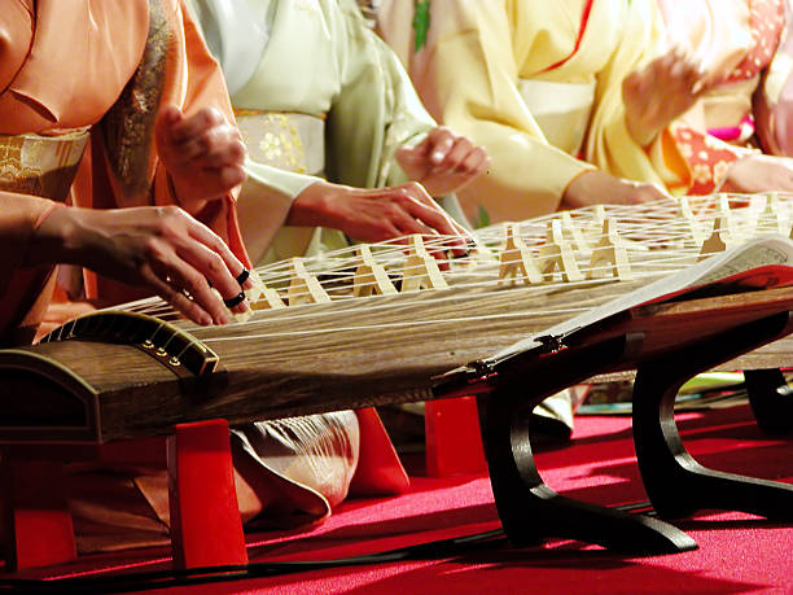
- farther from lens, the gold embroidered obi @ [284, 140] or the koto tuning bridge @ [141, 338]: The gold embroidered obi
